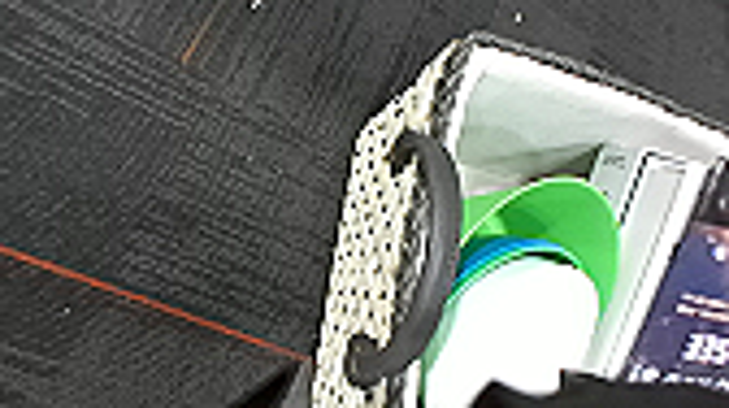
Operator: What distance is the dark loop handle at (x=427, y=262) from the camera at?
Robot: 0.158 m.
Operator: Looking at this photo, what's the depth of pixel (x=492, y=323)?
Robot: 0.244 m.
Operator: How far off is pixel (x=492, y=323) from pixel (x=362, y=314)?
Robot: 0.082 m.
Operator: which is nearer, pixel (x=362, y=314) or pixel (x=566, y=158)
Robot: Pixel (x=362, y=314).
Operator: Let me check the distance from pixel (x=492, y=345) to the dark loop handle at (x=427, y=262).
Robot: 0.128 m.
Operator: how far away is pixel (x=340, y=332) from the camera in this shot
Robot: 0.294 m.
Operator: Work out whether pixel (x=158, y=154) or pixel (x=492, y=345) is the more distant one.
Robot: Pixel (x=158, y=154).
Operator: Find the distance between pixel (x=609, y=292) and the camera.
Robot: 0.299 m.
